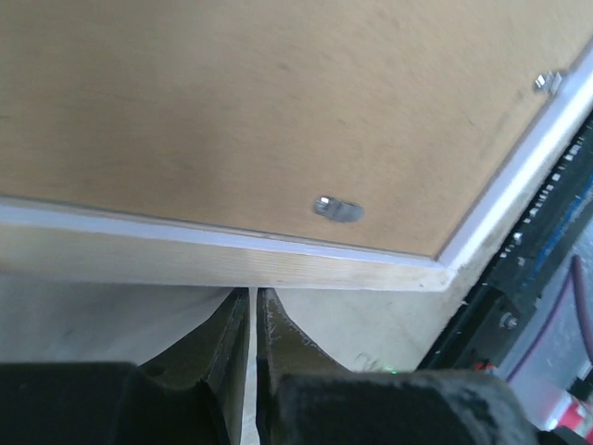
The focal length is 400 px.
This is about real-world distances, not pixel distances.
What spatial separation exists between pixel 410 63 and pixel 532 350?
0.376 metres

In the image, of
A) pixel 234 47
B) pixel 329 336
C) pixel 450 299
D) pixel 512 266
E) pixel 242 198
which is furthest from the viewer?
pixel 512 266

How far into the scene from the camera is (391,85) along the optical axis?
6.18 inches

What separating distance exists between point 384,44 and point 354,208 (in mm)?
64

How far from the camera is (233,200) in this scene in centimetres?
13.4

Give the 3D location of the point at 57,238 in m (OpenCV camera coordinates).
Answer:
(-0.062, 0.004, 0.099)

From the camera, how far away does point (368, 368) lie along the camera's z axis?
245 millimetres

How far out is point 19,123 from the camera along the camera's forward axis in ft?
0.294

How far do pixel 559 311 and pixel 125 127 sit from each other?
1.508ft

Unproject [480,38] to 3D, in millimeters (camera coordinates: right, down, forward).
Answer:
(78, -78, 173)

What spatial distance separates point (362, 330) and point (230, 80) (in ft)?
0.517

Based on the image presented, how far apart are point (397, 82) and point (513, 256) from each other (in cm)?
21.4

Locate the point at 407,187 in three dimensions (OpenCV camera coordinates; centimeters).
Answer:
(5.1, -1.6, 18.9)

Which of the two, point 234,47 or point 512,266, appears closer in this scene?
point 234,47

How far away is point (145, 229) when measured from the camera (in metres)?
0.115

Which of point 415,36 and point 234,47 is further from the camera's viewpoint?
point 415,36

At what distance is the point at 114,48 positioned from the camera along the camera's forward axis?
0.314 ft

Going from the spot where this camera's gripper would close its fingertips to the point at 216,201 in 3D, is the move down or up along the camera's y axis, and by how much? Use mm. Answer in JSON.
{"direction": "up", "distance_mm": 33}

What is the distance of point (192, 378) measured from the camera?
65 millimetres

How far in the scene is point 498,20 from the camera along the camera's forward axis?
0.569 feet

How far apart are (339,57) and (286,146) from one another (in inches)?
1.37

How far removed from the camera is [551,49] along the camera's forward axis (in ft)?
0.676

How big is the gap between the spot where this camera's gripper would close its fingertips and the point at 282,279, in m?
0.013

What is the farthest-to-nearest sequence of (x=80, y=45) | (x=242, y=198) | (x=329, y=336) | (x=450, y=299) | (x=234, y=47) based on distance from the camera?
(x=450, y=299) → (x=329, y=336) → (x=242, y=198) → (x=234, y=47) → (x=80, y=45)

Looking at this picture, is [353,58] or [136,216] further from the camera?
[353,58]

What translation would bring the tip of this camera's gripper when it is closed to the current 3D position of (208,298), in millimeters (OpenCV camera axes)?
(-18, 2, 1)

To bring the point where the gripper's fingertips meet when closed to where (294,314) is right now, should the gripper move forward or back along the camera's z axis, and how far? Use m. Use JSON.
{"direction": "forward", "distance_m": 0.035}
